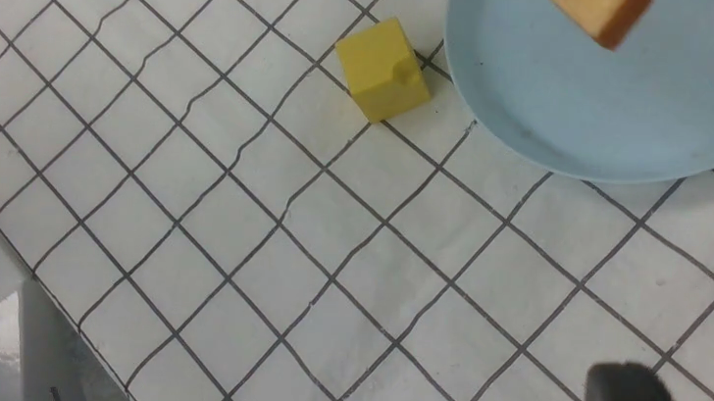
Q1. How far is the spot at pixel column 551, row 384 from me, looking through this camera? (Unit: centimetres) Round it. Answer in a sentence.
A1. The spot at pixel column 551, row 384 lies at roughly 40 cm from the camera.

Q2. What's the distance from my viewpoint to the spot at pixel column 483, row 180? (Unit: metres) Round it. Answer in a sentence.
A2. The spot at pixel column 483, row 180 appears at a camera distance of 0.44 m.

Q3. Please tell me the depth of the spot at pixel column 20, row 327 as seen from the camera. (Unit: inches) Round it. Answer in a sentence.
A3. The range from the camera to the spot at pixel column 20, row 327 is 20 in.

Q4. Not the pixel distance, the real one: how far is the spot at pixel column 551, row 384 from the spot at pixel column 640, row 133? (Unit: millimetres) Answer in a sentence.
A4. A string stretched from the spot at pixel column 551, row 384 to the spot at pixel column 640, row 133 would measure 126 mm.

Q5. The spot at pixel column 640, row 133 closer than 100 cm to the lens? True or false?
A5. true

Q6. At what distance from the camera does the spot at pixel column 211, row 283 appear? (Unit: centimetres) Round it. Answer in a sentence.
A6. The estimated depth of the spot at pixel column 211, row 283 from the camera is 48 cm.

